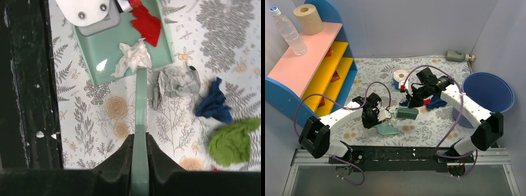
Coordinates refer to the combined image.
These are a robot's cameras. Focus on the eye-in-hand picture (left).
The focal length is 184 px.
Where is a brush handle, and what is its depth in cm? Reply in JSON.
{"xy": [140, 140], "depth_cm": 11.2}
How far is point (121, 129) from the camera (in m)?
0.330
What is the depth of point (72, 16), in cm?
15.5
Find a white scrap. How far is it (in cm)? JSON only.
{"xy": [132, 56], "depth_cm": 28.3}
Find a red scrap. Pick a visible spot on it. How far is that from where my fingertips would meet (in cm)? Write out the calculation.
Where the fingertips would meet: at (140, 138), depth ~ 14.9 cm
Red scrap: at (146, 23), depth ~ 29.5 cm
Forward = object depth - fingertip depth = 29.5 - 14.9 = 14.6 cm
Right of the fingertips ~ 0.9 cm
Down from the fingertips ~ -16.6 cm
Straight-line distance = sqrt(forward**2 + right**2 + down**2) = sqrt(14.6**2 + 0.9**2 + (-16.6)**2) = 22.1 cm
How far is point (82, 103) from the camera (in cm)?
33.1
